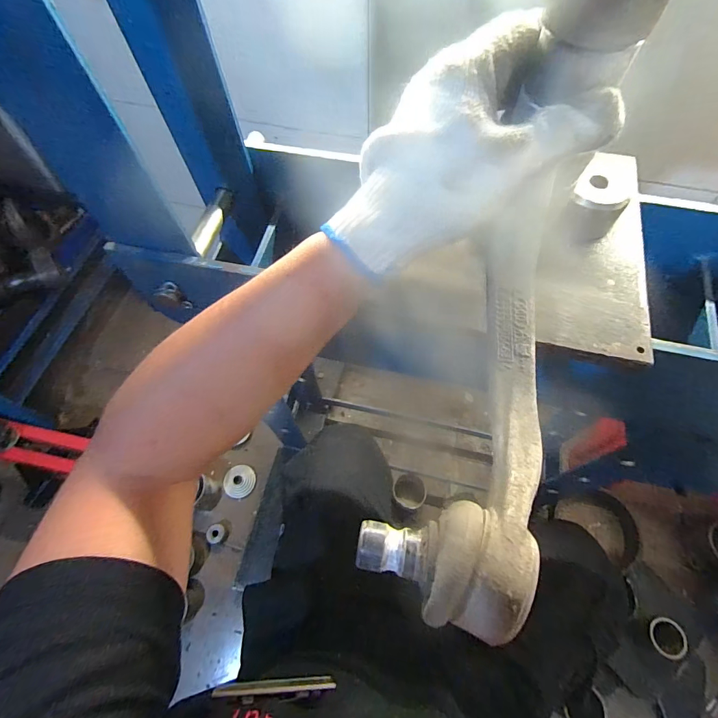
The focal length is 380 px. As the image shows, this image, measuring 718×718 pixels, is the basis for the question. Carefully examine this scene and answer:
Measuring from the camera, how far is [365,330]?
1017mm

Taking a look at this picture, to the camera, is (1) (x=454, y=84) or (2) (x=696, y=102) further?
(2) (x=696, y=102)

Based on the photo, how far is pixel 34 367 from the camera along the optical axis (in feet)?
3.180

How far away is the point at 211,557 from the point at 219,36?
0.977 m

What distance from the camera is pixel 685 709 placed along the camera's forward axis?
0.687 m

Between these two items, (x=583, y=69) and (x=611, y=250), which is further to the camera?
(x=611, y=250)

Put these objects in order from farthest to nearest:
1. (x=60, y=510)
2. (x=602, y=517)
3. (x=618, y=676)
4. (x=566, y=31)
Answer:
(x=602, y=517), (x=618, y=676), (x=60, y=510), (x=566, y=31)

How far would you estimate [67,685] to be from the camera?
0.168 meters

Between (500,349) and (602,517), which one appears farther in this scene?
(602,517)

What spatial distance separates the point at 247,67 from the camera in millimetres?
619

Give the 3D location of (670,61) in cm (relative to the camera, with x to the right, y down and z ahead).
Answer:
(50.2, -47.8, 61.3)

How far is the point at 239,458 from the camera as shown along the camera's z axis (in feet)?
3.099

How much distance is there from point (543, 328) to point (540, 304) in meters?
0.021

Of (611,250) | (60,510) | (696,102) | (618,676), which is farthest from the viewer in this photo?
(618,676)

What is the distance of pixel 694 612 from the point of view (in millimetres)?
737

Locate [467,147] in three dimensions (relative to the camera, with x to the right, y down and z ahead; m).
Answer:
(0.051, -0.099, 0.178)

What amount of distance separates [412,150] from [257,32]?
1.979 feet

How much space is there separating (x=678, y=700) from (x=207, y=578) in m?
0.937

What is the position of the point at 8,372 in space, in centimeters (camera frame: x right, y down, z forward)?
(-85.1, 3.2, 92.4)

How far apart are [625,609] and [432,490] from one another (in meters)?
0.422

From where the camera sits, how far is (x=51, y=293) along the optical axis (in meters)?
1.003

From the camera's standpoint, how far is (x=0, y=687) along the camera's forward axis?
6.48 inches

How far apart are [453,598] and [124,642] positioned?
0.574ft
